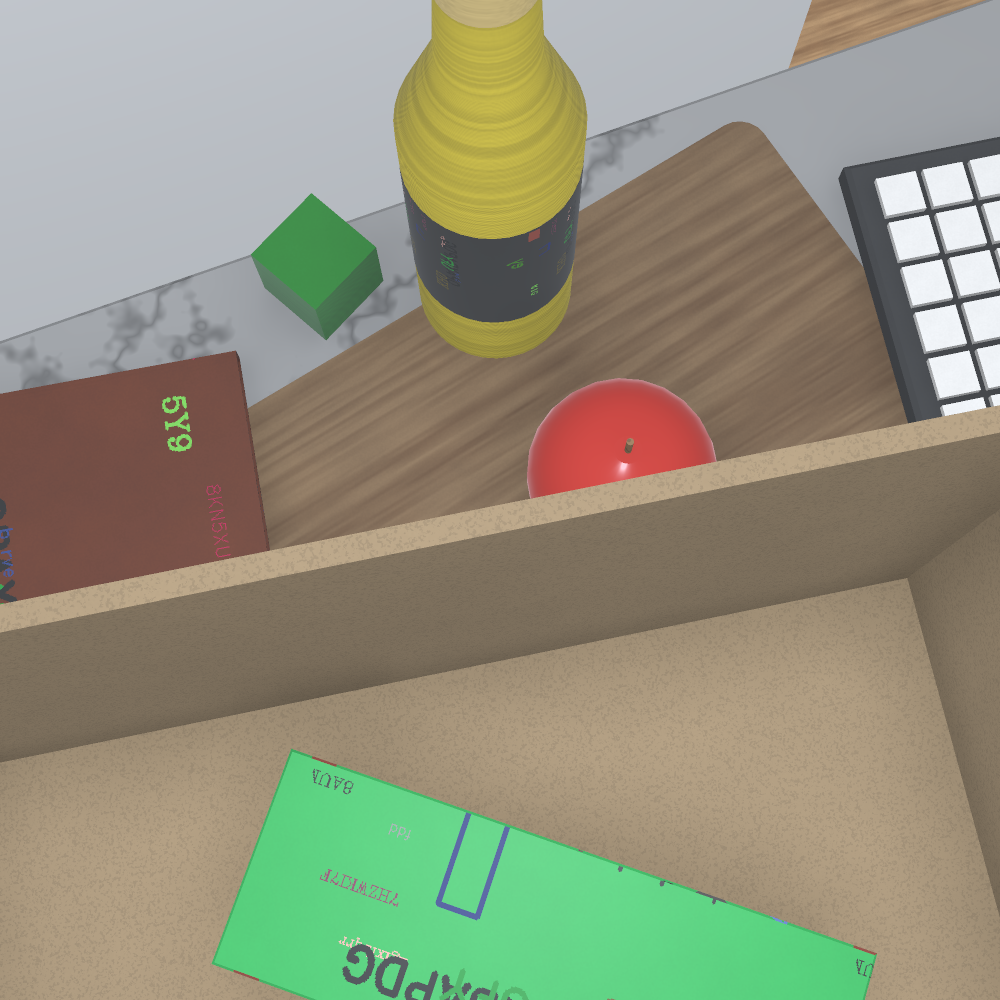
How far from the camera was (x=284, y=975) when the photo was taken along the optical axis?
464 mm

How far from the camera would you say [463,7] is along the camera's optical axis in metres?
0.381

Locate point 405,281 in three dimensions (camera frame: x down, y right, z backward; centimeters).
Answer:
(-8.7, -3.8, -60.1)

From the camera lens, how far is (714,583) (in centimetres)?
48.7

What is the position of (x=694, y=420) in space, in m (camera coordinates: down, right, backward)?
(-0.028, 0.069, -0.533)

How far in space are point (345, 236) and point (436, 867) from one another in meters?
0.239

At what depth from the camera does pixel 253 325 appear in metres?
0.597

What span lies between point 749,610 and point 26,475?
27.8 cm

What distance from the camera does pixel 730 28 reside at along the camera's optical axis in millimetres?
1156

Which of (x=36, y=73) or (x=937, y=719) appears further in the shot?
(x=36, y=73)

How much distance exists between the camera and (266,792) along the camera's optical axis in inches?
21.65

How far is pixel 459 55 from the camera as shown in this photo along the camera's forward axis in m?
0.405

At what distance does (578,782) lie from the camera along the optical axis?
0.550m

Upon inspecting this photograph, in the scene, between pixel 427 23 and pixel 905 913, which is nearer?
pixel 905 913

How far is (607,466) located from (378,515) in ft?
0.344

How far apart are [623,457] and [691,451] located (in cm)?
2.5

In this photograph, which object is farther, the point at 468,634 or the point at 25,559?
the point at 25,559
